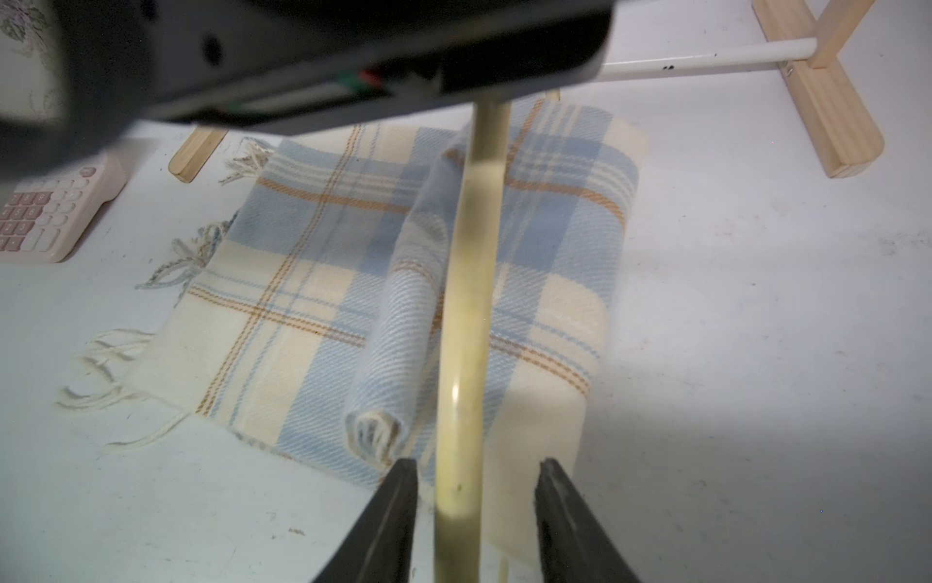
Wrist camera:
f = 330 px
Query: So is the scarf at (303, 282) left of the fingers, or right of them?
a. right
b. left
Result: b
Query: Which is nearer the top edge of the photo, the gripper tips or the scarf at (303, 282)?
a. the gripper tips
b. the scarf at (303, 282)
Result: b
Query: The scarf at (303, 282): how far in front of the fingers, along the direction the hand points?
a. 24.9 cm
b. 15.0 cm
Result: b
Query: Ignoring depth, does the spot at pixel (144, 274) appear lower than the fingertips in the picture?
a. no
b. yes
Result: a
